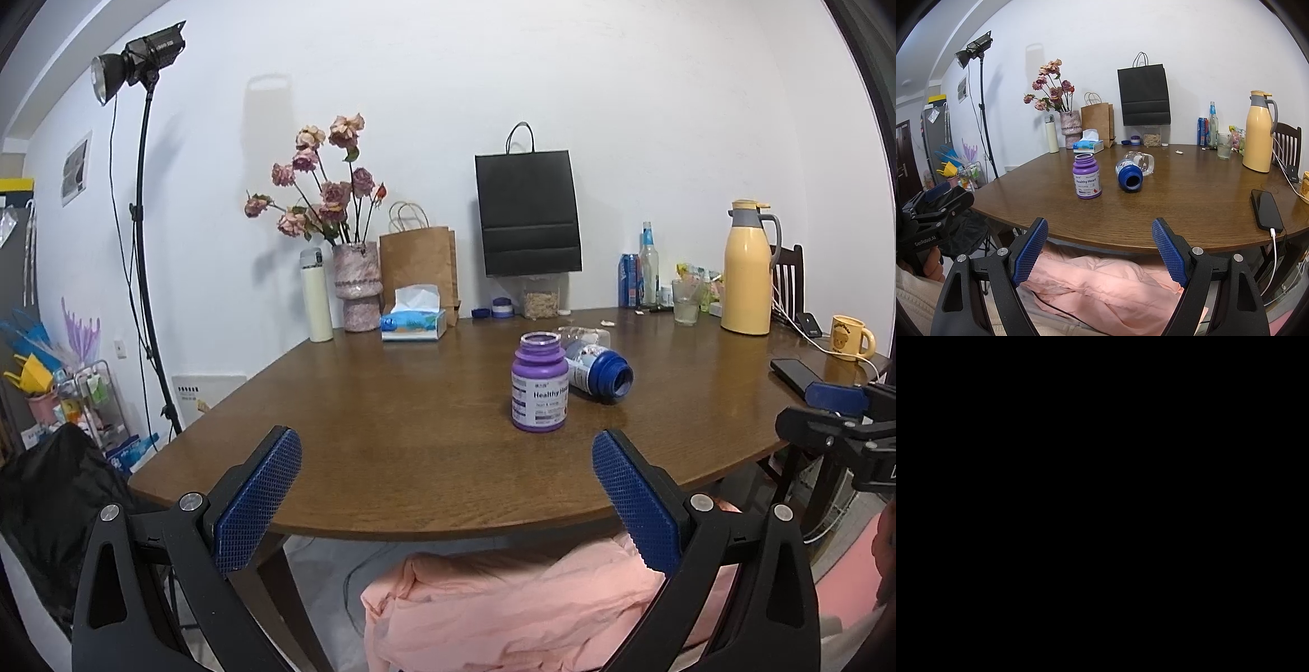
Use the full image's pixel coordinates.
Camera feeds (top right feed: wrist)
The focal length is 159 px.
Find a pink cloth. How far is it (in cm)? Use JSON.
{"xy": [1102, 281], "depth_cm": 21.3}
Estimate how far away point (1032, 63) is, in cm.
94.2
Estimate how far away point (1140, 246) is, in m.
0.224
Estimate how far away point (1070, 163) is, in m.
0.694
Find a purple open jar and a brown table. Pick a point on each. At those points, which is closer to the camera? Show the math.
Purple open jar: at (1086, 176), depth: about 36.1 cm
Brown table: at (1180, 207), depth: about 30.3 cm
Compare the depths: 30.3 < 36.1
Closer: brown table
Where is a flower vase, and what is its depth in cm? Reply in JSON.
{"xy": [1071, 128], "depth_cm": 93.8}
